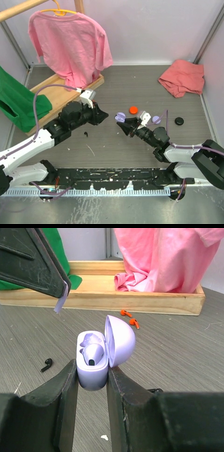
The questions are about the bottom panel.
**how far is the open lilac charging case near <92, 368> from the spot at pixel <118, 252> in real life
Answer in centimetres.**
84.3 centimeters

**Say whether the open lilac charging case near <92, 368> is located less than 26 centimeters from the camera that shot this. True or false?**
true

**Taking depth into account, what's the distance between the spot at pixel <74, 323> and the spot at pixel <29, 375>? Answer in centimetres.**
17.7 centimeters

**Which object, the spot at pixel <136, 285> or the spot at pixel <29, 375>, has more distance to the camera?**
the spot at pixel <136, 285>

**Which is closest to the camera between the spot at pixel <193, 368> and the spot at pixel <118, 252>?**
the spot at pixel <193, 368>

**From this vantage point, how far off is the spot at pixel <94, 313>? Answer in centimetres.**
48.7 centimeters

**Judging from the image, how far is the spot at pixel <94, 313> from the spot at pixel <191, 329>? Answer in centimetres.**
23.8 centimeters

